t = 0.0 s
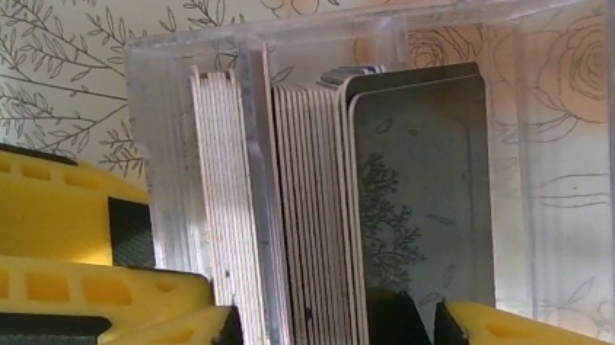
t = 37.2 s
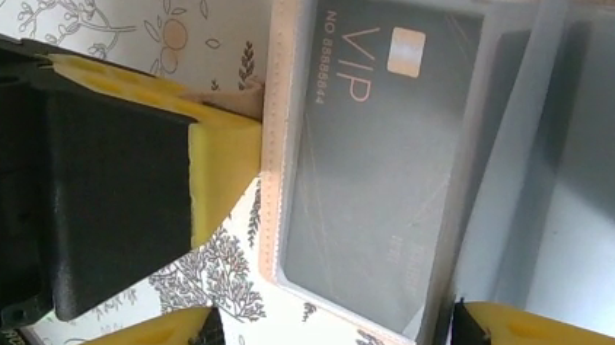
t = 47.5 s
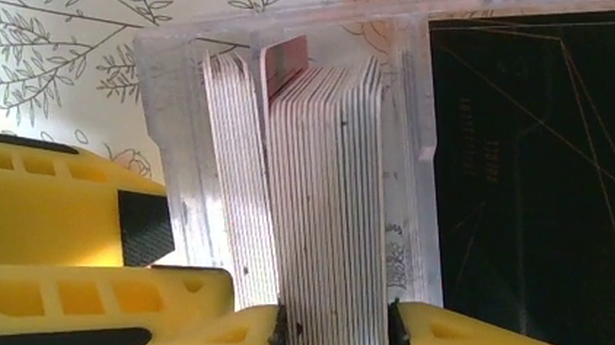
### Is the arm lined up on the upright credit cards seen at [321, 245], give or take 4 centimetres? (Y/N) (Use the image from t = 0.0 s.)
Y

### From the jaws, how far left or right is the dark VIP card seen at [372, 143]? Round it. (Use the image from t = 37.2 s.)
Approximately 1 centimetre to the right.

